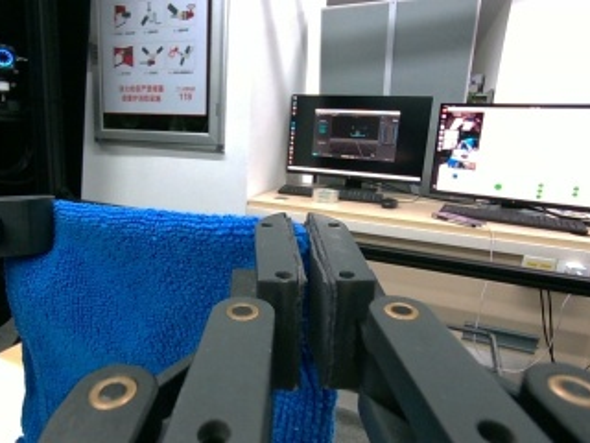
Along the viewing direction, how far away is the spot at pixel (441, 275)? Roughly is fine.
Its depth is about 139 cm.
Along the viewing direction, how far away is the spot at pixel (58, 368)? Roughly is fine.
Its depth is about 17 cm.
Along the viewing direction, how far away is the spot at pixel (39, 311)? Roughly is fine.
Its depth is about 17 cm.
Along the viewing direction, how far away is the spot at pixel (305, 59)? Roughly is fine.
Its depth is about 200 cm.
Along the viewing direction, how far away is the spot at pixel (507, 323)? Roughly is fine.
Its depth is about 134 cm.
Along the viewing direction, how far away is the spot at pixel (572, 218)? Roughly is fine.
Its depth is about 147 cm.
